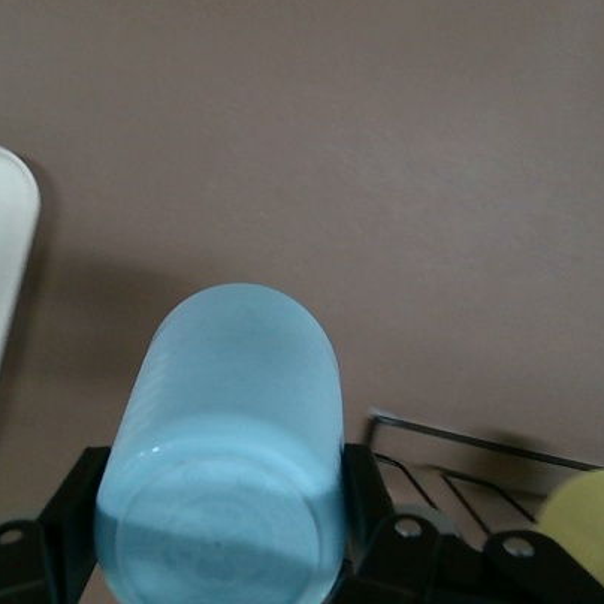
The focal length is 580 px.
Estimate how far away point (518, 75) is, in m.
0.393
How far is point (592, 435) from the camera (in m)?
0.417
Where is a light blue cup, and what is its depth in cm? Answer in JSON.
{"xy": [222, 492], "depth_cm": 12.4}
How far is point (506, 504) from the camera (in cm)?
41.7
